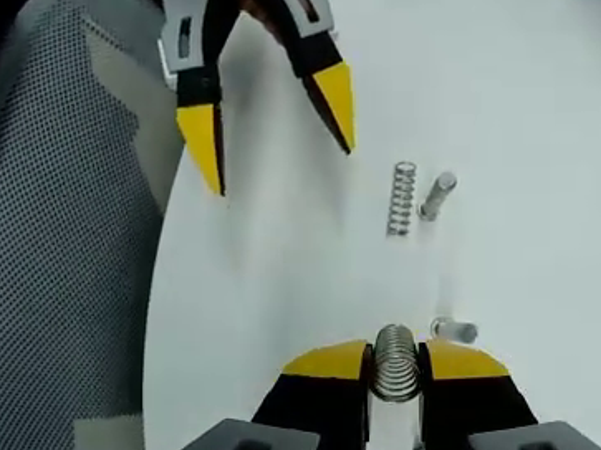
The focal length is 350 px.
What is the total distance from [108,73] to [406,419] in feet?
1.09

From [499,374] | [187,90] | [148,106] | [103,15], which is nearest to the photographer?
[499,374]

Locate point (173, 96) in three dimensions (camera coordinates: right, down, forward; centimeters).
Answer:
(-12.3, -11.3, 29.6)

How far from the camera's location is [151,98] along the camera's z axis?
0.902ft

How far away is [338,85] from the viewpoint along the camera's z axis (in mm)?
177

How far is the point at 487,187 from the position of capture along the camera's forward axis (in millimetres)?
237

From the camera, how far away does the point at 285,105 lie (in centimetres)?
28.2

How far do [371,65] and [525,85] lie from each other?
0.484ft

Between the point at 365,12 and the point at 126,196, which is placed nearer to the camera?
the point at 126,196

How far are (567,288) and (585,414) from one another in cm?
10.9

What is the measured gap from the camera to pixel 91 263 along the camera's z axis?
24.1cm

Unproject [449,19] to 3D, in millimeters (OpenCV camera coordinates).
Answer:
(142, -210, 286)

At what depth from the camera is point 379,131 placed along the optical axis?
26.2cm

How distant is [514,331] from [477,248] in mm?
68

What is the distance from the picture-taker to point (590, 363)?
18.5cm

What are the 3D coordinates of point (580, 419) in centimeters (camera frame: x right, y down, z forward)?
(20.0, 16.2, 17.5)

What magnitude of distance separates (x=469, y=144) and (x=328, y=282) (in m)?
0.15

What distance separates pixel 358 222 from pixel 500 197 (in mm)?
111

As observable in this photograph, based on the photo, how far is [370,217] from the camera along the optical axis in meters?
0.24

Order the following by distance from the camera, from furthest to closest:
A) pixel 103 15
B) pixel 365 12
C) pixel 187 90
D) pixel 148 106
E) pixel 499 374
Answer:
pixel 365 12, pixel 148 106, pixel 103 15, pixel 187 90, pixel 499 374

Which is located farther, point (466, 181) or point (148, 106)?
point (148, 106)

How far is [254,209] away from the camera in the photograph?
0.855 feet
